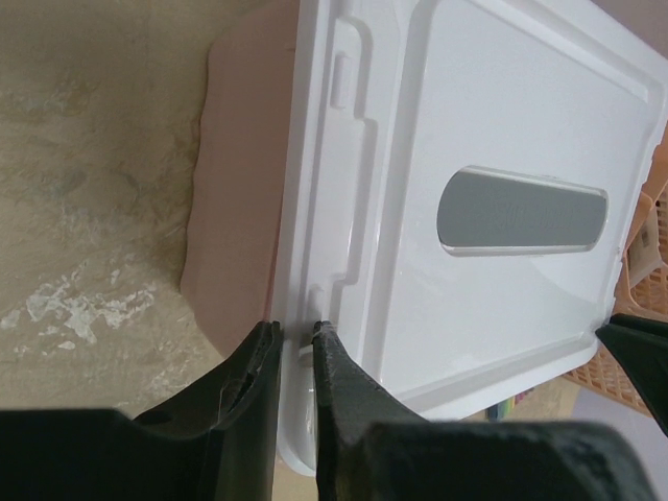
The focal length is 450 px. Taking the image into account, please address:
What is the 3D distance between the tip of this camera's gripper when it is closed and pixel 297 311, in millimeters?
6

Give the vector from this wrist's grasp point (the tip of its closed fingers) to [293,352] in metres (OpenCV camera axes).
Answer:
(-0.001, 0.008, 0.003)

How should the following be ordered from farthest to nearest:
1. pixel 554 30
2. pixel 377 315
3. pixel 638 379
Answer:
pixel 638 379, pixel 554 30, pixel 377 315

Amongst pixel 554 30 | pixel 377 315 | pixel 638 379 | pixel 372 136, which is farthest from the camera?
pixel 638 379

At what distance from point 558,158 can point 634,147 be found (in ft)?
0.306

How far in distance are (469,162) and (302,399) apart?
0.379 ft

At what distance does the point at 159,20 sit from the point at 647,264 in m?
0.622

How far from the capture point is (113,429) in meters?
0.034

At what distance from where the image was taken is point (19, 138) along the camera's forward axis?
0.211m

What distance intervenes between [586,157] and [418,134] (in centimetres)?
13.9

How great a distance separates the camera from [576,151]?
0.796ft

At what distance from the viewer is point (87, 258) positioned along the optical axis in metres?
0.244

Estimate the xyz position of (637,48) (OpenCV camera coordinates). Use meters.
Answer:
(0.167, -0.111, 0.251)

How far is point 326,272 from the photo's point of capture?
0.151 metres

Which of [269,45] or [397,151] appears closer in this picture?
[397,151]

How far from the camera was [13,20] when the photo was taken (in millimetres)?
199

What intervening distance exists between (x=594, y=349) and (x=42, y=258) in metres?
0.356

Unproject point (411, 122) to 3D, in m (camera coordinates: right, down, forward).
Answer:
(0.028, -0.045, 0.161)

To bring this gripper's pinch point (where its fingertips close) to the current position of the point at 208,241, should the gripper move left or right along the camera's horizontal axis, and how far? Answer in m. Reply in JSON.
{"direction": "left", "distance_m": 0.057}

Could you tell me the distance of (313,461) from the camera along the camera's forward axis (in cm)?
16.3

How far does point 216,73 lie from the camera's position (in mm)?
246

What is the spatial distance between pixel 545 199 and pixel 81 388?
28.2 cm

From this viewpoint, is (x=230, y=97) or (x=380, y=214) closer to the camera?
(x=380, y=214)

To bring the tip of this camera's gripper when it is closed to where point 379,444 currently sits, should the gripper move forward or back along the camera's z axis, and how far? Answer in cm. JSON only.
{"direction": "back", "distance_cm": 11.6}

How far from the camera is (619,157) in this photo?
0.909 feet

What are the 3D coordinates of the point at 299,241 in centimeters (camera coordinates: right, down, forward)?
(-1.1, -0.3, 14.4)

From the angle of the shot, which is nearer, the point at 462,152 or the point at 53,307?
the point at 462,152
